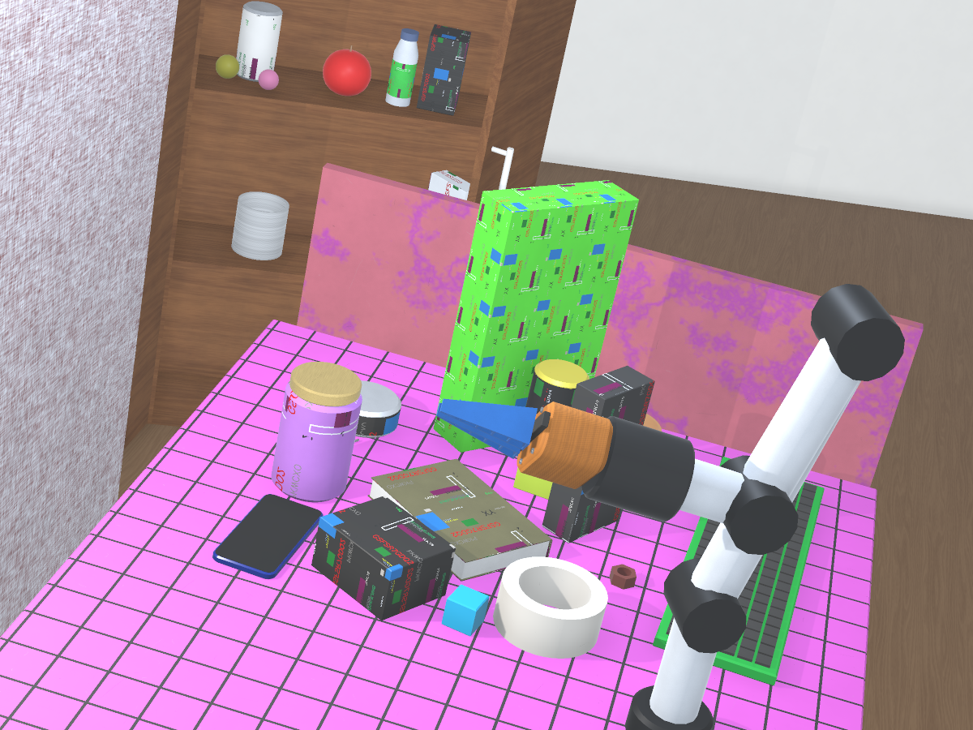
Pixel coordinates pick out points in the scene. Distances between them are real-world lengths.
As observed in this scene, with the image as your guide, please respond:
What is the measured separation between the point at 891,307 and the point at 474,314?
256.6cm

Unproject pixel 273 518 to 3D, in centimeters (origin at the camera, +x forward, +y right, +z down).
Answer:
(193.7, -22.7, 16.4)

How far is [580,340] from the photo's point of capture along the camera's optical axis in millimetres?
2191

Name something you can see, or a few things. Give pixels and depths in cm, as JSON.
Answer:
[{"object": "phone", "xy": [267, 536], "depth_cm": 190.5}, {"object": "block", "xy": [465, 610], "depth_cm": 182.0}]

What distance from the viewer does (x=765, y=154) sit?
4978 mm

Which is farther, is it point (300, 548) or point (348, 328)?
point (348, 328)

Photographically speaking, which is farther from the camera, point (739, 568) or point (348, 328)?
point (348, 328)

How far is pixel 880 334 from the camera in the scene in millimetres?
1529

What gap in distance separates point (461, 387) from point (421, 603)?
356 millimetres

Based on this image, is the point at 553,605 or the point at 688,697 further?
the point at 553,605

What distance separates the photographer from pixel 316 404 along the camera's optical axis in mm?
1940

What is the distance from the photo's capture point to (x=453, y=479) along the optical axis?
2051 mm

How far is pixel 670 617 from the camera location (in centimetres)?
190.6

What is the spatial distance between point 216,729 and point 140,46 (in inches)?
35.31

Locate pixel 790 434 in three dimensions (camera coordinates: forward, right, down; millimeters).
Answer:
(1550, 260, 59)

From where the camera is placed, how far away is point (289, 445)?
1.97m

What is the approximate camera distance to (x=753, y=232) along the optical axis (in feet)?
15.52

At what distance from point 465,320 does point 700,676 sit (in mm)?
592
